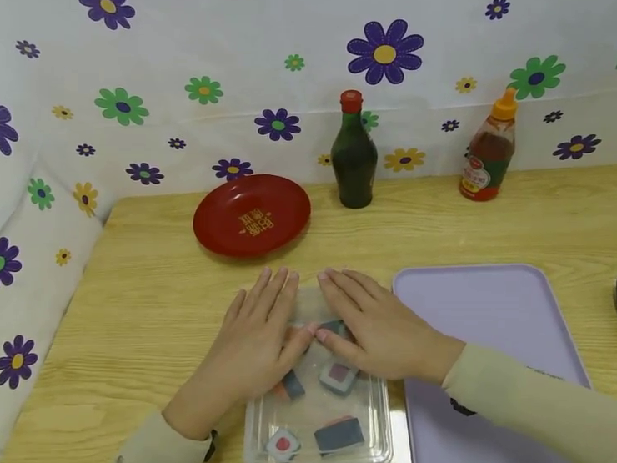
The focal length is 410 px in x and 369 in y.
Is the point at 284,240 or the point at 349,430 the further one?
the point at 284,240

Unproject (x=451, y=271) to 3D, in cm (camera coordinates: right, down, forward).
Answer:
(20.3, 6.3, 57.3)

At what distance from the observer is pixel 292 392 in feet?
1.66

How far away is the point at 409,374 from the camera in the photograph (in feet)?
1.39

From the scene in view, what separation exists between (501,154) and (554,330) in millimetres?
284

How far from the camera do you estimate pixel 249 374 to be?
1.409ft

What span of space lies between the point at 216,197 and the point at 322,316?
0.30m

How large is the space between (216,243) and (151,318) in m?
0.16

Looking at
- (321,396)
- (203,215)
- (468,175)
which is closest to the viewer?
(321,396)

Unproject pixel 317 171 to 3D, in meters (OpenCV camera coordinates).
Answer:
(0.016, -0.119, 0.725)

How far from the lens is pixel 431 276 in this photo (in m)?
0.57

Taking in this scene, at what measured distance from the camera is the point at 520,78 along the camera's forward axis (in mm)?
534

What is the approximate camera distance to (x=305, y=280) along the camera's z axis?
62.7cm

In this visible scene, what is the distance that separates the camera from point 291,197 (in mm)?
720

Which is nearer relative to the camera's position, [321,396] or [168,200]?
[321,396]

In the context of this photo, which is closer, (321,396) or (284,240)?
(321,396)

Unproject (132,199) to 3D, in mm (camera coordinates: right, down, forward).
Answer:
(-334, -69, 796)

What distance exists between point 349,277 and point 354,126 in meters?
0.24

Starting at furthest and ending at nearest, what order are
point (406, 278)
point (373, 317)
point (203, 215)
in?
point (203, 215)
point (406, 278)
point (373, 317)

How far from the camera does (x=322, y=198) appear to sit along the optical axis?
0.73 m

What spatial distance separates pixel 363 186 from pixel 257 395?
1.263 ft

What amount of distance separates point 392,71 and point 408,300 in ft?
1.14

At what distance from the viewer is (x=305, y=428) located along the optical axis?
48.4 centimetres
